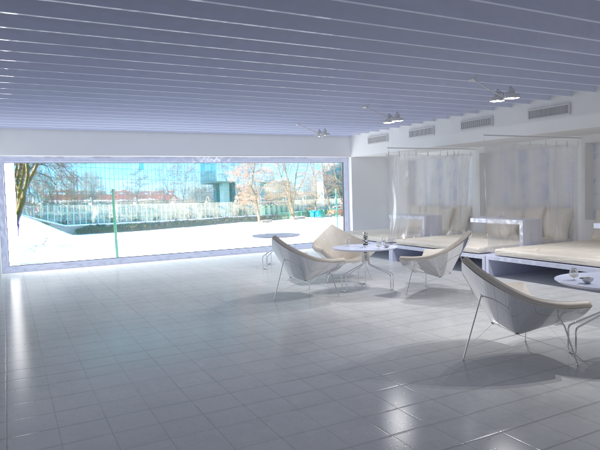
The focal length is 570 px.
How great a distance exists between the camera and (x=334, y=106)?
8371 mm

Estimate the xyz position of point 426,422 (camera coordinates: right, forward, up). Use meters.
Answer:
(0.68, 3.05, -1.07)

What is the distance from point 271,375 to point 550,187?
244 inches

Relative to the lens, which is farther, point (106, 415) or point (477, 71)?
point (477, 71)

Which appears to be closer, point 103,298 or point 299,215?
point 103,298

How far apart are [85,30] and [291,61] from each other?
1891 millimetres

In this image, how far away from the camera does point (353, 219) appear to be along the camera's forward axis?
41.9 ft

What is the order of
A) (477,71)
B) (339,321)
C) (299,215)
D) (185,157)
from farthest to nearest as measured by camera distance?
(299,215) → (185,157) → (477,71) → (339,321)

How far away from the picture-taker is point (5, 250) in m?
9.74

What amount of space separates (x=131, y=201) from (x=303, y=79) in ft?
23.6

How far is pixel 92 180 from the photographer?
468 inches

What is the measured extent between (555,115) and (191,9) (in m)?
5.94

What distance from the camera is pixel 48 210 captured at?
11.5 meters

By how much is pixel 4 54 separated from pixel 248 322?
3.22 m

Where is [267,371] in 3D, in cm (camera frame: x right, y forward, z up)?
(-23, 401, -104)

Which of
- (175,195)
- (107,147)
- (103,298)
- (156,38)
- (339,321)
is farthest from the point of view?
(175,195)

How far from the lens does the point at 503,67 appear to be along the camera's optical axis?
609cm

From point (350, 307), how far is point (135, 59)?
327cm

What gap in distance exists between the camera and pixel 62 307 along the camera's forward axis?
21.7 feet

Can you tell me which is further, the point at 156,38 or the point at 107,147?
the point at 107,147

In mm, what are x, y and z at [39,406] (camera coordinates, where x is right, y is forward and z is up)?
(-1592, 3489, -1107)

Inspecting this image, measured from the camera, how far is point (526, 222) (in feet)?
26.9

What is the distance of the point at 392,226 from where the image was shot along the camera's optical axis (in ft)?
32.4
